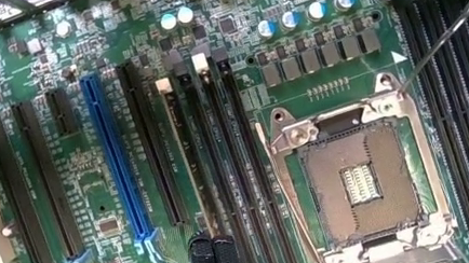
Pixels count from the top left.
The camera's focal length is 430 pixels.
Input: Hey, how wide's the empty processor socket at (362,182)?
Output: 5 cm
